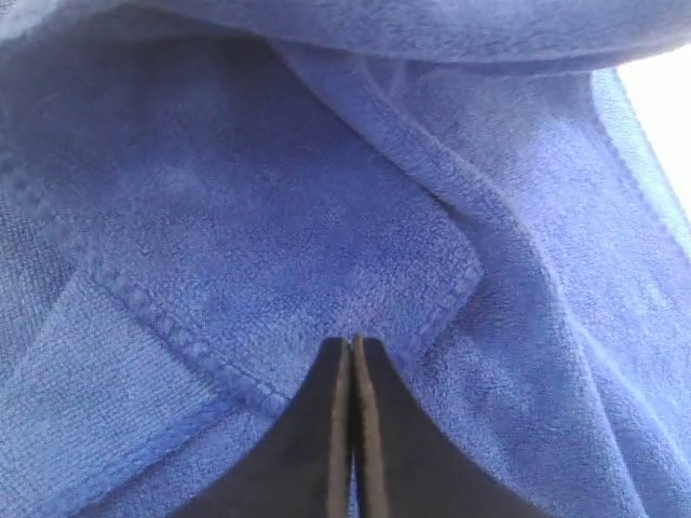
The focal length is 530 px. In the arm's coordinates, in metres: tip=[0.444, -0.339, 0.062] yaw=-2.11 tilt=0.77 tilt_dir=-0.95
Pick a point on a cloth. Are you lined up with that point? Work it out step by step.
Cloth: at (243, 182)
Where the gripper would land if lowered straight down: (304, 385)
Error right in the picture ≈ -0.021 m
Error up in the picture ≈ 0.060 m
Picture right, in the arm's axes = (cos(yaw), sin(yaw)) = (cos(-2.11), sin(-2.11)) = (-0.513, -0.858)
Picture up, in the arm's axes = (-sin(yaw), cos(yaw)) = (0.858, -0.513)
Move = error right × picture right + error up × picture up = -0.021 × (-0.513, -0.858) + 0.060 × (0.858, -0.513) = (0.062, -0.013) m
Target = tip + move = (0.444, -0.339) + (0.062, -0.013) = (0.506, -0.352) m
Length of the move = √(0.062² + (-0.013)²) = 0.063 m
Lined up (within 0.02 m)? 0.063 ≥ 0.02, so no
